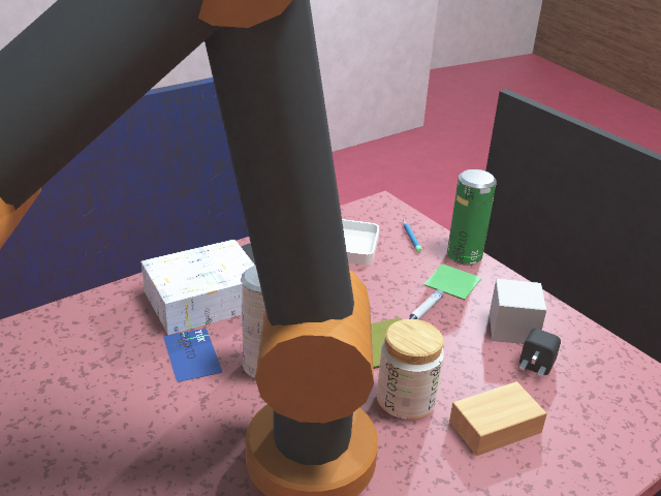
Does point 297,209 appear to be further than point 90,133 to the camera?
Yes

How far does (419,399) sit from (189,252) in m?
0.38

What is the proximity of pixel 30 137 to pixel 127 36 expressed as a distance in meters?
0.09

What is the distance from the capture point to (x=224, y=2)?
0.48 m

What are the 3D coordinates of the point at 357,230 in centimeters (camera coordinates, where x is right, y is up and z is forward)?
(4.2, 2.6, 116.4)

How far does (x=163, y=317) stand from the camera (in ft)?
3.08

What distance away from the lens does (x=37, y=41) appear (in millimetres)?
464

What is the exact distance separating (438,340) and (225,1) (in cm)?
45.2

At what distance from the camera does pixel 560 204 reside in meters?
1.33

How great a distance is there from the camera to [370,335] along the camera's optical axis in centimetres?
68.8

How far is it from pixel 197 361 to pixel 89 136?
0.46 m

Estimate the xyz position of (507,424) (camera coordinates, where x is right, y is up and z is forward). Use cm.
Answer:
(18.7, -18.6, 79.5)

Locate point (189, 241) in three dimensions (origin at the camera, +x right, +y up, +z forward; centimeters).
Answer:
(-27.1, 1.3, 145.2)

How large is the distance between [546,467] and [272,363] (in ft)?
1.11

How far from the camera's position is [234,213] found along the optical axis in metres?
1.49

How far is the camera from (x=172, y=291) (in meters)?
0.93

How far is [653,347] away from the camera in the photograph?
4.144 ft

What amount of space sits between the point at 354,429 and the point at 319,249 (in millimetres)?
253

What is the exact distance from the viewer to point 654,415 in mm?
857

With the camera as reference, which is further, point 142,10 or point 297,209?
point 297,209
